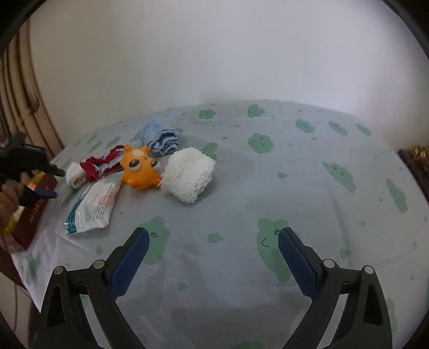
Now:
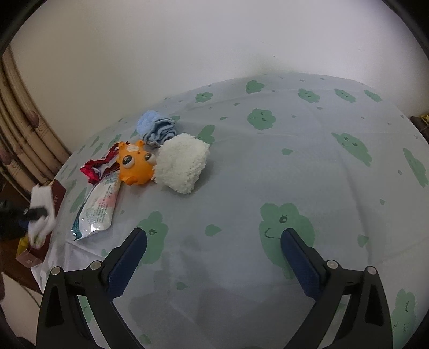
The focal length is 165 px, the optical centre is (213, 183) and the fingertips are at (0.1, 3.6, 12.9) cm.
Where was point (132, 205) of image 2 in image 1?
[133, 208]
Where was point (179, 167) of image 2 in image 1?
[187, 178]
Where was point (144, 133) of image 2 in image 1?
[149, 140]
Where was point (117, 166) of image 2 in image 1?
[117, 167]
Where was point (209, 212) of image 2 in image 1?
[212, 222]
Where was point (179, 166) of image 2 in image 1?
[187, 177]
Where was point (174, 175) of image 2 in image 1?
[181, 185]
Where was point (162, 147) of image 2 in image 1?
[172, 157]
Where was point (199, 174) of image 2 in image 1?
[205, 186]
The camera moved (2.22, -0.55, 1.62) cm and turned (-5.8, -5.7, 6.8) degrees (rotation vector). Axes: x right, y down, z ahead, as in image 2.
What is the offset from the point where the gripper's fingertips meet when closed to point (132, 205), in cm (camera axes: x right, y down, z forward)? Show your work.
Same point in image 1: (133, 208)
Lens distortion: small
With the camera's turn undone = (133, 208) rotated by (5.8, 5.7, -6.8) degrees = (156, 198)
Parallax in x = 156 - 132 = 24 px
Pixels from centre = 156 - 213 = -57 px
Depth = (focal length * move right - pixels from centre * move ahead) / parallax = (165 * 2.22 - (-57) * 1.62) / 24 = (366.3 - (-92.34)) / 24 = 458.64 / 24 = 19.1 cm
Right of the camera: about -10.3 cm
Down from the camera: about 2.9 cm
Offset = (right, down, depth) - fingertips = (-10.3, 2.9, 19.1) - (0.1, 3.6, 12.9) = (-10.4, -0.7, 6.2) cm
If I closed now, would that point be between the fingertips? no
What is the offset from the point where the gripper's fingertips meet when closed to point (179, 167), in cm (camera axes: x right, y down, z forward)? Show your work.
Same point in image 1: (187, 178)
Lens distortion: small
With the camera's turn undone = (187, 178) rotated by (5.8, 5.7, -6.8) degrees = (202, 163)
Parallax in x = 202 - 179 = 23 px
Pixels from centre = 202 - 213 = -11 px
Depth = (focal length * move right - pixels from centre * move ahead) / parallax = (165 * 2.22 - (-11) * 1.62) / 23 = (366.3 - (-17.82)) / 23 = 384.12 / 23 = 16.7 cm
Right of the camera: about -3.6 cm
Down from the camera: about -1.6 cm
Offset = (right, down, depth) - fingertips = (-3.6, -1.6, 16.7) - (0.1, 3.6, 12.9) = (-3.7, -5.2, 3.8) cm
If I closed now, would that point be between the fingertips? no
